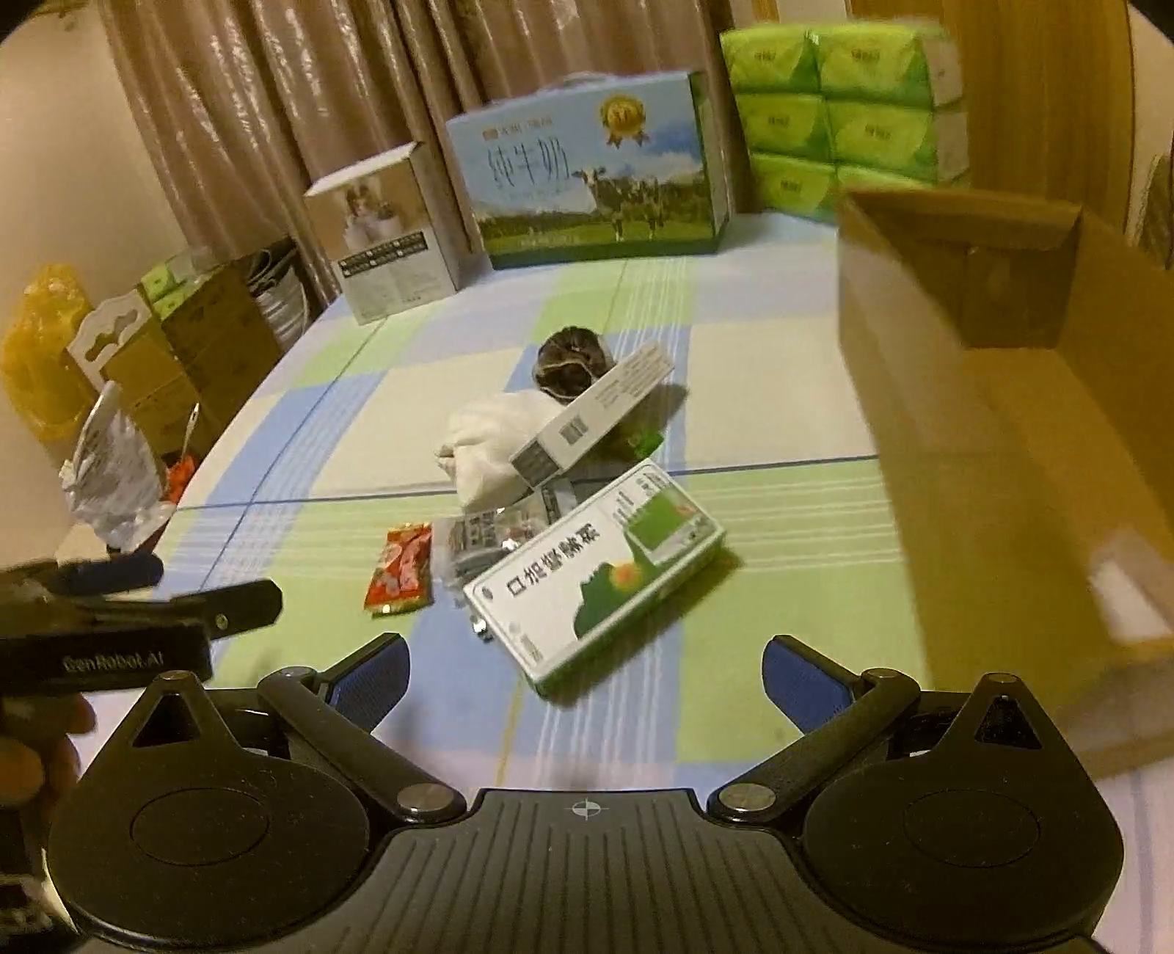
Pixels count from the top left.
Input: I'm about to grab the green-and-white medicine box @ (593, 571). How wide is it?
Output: 5.7 cm.
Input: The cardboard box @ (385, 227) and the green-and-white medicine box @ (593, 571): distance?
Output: 49.1 cm.
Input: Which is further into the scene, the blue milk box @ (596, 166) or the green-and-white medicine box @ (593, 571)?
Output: The blue milk box.
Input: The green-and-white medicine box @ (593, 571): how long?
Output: 11.1 cm.
